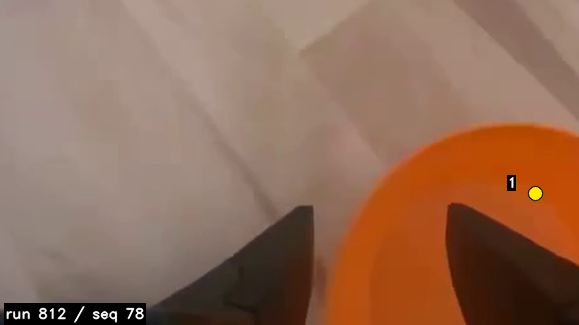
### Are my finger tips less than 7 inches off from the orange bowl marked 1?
yep

